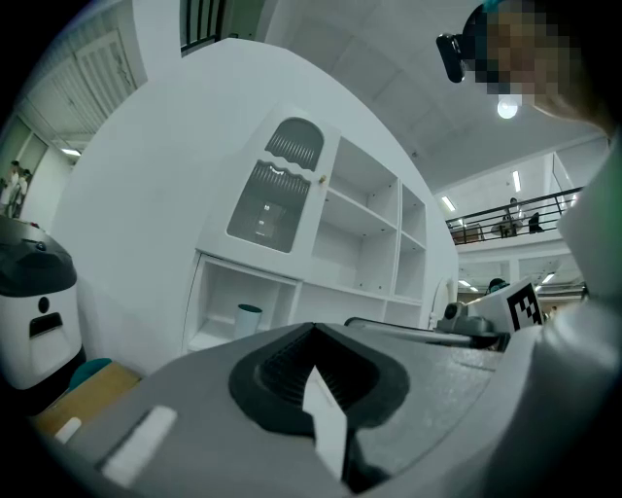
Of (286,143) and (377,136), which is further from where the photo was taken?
(377,136)

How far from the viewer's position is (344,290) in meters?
0.465

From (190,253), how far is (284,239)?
1.354 feet

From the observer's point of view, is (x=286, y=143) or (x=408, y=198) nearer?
(x=286, y=143)

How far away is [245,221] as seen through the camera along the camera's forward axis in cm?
36.1

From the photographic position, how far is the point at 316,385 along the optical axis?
1.865 feet

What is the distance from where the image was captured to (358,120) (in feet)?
3.204

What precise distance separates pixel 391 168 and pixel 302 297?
120.0 cm

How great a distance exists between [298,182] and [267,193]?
0.343 feet

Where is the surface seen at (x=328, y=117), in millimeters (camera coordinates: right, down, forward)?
(122, -953, 839)

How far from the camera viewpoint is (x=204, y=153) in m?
0.519

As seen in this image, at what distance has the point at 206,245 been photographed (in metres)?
0.309

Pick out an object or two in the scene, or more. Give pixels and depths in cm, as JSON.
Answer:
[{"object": "cup", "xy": [248, 320], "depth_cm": 37.1}]

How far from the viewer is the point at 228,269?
1.730 feet

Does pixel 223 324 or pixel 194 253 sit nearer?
pixel 194 253

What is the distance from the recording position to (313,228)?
1.400 ft

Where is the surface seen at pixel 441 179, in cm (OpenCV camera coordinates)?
(337.5, -183.0, 285.9)

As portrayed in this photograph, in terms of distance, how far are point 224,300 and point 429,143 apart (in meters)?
5.054
